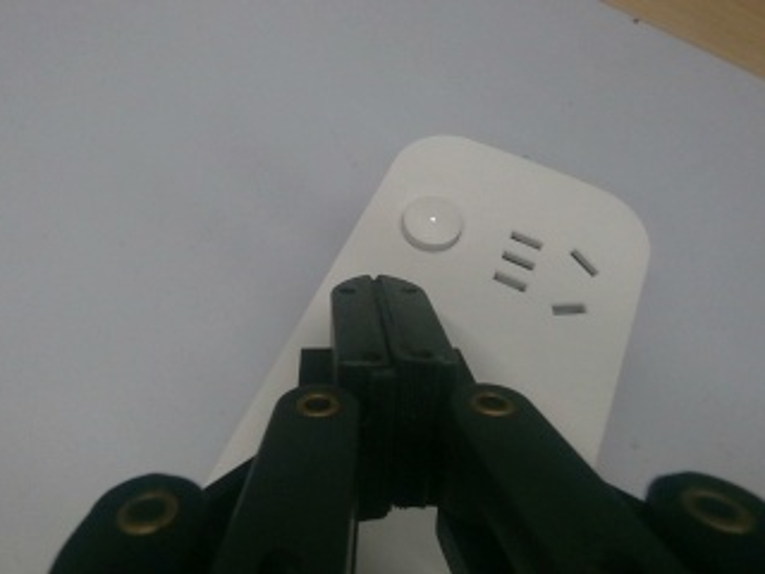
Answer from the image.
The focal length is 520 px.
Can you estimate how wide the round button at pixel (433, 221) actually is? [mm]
15 millimeters.
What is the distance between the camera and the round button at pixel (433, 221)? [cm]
13 centimeters.
